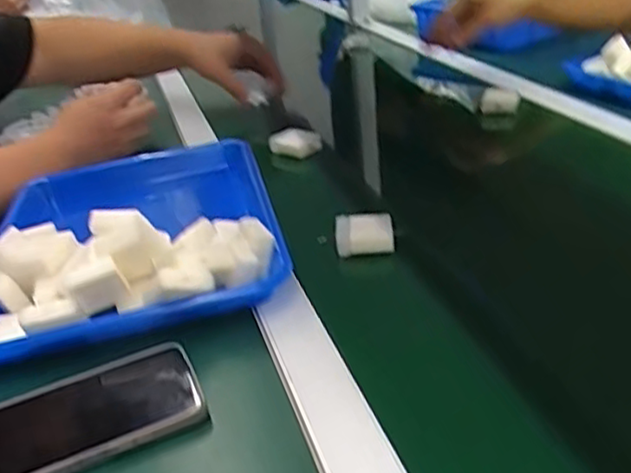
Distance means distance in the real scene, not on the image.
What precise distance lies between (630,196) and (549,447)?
488 millimetres

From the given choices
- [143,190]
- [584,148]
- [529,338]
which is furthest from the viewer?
[529,338]

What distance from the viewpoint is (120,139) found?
0.780m

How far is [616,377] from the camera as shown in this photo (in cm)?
123.6

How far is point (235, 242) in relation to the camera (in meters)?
0.513

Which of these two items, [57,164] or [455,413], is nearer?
[57,164]

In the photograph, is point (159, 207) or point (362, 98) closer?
point (159, 207)

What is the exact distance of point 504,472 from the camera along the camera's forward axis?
4.222ft

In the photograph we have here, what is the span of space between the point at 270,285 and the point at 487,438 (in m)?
0.951

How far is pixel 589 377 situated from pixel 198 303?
0.990m

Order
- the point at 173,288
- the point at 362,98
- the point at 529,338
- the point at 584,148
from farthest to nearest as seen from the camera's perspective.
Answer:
the point at 362,98 > the point at 529,338 > the point at 584,148 > the point at 173,288

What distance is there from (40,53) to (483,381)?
93.5 cm

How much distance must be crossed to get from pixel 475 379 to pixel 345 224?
2.682ft

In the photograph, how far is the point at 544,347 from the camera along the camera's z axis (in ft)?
4.116

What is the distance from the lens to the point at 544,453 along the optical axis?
1.269 m

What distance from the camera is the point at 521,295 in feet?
4.125

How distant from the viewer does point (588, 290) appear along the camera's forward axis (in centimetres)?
121.5

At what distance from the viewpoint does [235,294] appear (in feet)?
1.571

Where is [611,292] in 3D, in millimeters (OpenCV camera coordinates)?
(522, 99, 1199)

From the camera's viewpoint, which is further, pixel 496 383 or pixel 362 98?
pixel 362 98

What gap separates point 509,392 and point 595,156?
46.2 centimetres

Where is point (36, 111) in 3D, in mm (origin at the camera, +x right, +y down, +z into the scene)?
(-396, -178, 964)

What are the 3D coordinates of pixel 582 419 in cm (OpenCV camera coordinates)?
(49.4, 33.9, 125.6)
